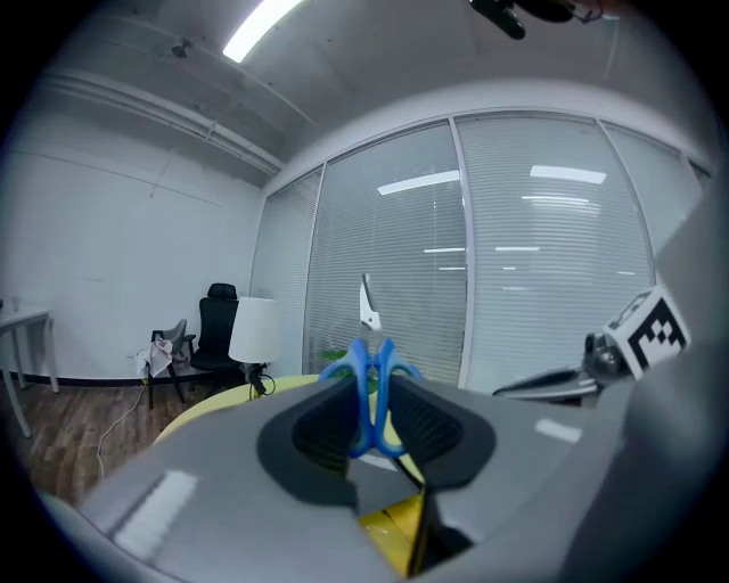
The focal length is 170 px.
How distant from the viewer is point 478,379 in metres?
0.658

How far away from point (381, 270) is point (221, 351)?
1925 millimetres

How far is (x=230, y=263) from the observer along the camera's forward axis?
172.9 cm

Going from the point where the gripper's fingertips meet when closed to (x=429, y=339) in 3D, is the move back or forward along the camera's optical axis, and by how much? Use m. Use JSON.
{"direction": "forward", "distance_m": 0.694}

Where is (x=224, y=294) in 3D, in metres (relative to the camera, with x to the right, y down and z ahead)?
(-1.623, 0.040, 1.634)

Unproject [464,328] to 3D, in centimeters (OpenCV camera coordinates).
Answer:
(44.8, 17.5, 72.8)

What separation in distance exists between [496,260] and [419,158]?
790 millimetres

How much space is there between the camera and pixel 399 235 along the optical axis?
945mm

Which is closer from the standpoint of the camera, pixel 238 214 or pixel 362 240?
pixel 362 240

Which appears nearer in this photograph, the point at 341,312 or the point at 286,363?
the point at 341,312

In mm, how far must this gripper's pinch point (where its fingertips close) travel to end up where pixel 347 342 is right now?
983

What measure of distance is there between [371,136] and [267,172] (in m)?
1.585

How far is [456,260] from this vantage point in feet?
2.554

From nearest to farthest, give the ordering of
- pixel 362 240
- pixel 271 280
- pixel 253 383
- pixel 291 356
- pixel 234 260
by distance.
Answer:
pixel 253 383, pixel 362 240, pixel 291 356, pixel 271 280, pixel 234 260

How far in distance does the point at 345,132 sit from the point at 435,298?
67.19 inches

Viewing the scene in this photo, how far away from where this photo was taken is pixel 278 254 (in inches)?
61.53

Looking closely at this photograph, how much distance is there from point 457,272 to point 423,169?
0.682 m

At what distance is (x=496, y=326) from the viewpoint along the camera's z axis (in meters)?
0.654

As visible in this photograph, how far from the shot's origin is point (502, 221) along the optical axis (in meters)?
0.668

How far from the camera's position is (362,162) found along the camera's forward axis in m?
1.154

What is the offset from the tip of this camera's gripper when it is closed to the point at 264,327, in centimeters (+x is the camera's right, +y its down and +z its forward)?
(-28.7, 4.6, 31.2)

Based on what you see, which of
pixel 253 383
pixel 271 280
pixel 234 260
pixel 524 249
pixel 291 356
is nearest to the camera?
pixel 253 383

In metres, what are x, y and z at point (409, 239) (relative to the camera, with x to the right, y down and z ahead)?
(0.232, -0.283, 0.913)

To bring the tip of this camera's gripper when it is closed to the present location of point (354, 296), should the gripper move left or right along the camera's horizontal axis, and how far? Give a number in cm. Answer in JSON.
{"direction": "left", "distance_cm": 8.6}

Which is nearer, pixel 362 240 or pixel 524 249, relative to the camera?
pixel 524 249

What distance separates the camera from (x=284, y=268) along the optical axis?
1481mm

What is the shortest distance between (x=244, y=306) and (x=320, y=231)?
39.90 inches
